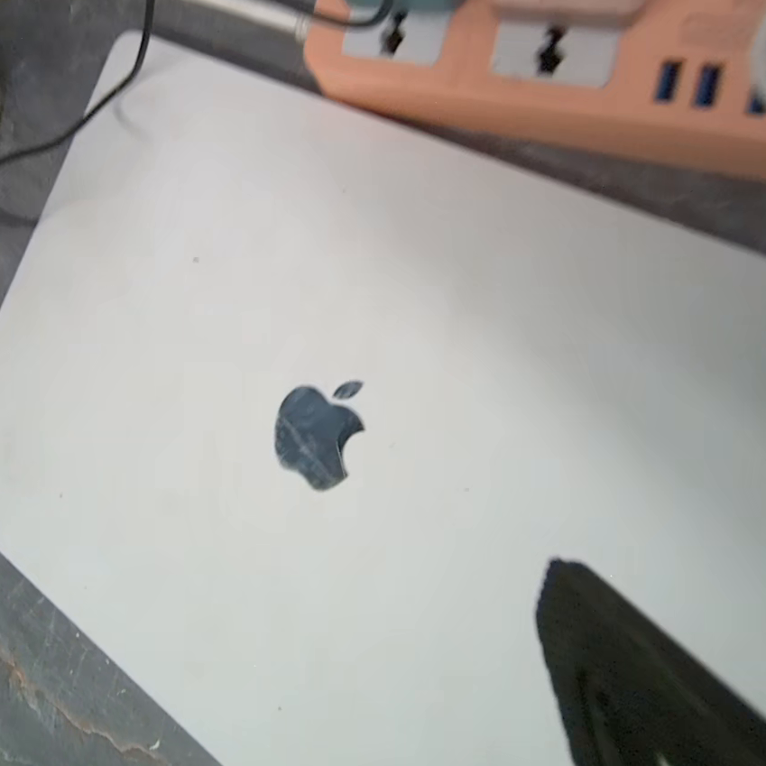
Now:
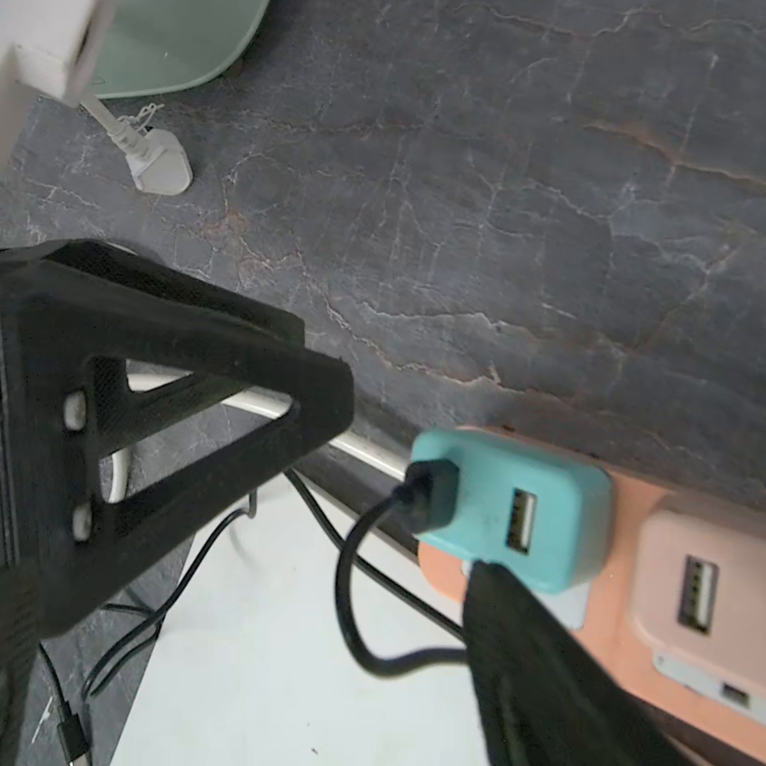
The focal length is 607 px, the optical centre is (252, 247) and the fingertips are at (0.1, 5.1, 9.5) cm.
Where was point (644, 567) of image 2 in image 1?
out of view
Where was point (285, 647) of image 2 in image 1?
[171, 190]
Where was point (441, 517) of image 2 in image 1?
out of view
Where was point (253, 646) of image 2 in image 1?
[137, 201]
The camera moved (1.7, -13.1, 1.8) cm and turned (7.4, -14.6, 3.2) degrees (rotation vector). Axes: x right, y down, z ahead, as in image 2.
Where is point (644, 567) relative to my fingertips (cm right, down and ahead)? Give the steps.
Same point in image 1: out of view, so can't triangulate
Estimated depth ≈ 12.1 cm
Right of the camera ≈ 7.8 cm
Down from the camera ≈ 6.0 cm
From the fingertips = (right, down, depth) − fingertips = (7.8, 6.0, 12.1) − (0.1, 5.1, 9.5) = (7.7, 0.9, 2.6) cm
Is that point where the fingertips would close? no
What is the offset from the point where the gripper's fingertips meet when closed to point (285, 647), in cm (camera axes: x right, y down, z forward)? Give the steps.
Same point in image 1: (171, 190)
Lens distortion: small, but non-square pixels can throw off triangulation
Estimated depth ≈ 23.1 cm
Right of the camera ≈ 1.3 cm
Down from the camera ≈ 14.2 cm
From the fingertips = (right, down, depth) − fingertips = (1.3, 14.2, 23.1) − (0.1, 5.1, 9.5) = (1.2, 9.1, 13.6) cm
Is that point where the fingertips would close? no
